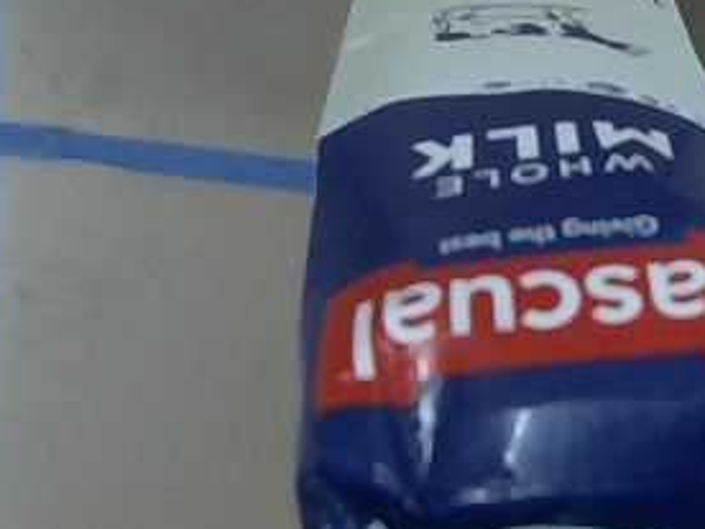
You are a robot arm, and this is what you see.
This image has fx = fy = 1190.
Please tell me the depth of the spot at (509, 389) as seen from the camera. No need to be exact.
5 in
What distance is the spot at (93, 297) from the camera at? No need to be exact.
15 in
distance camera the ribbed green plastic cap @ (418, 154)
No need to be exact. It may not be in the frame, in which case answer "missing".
missing
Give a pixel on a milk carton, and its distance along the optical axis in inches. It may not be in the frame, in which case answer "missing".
(535, 302), 5 in
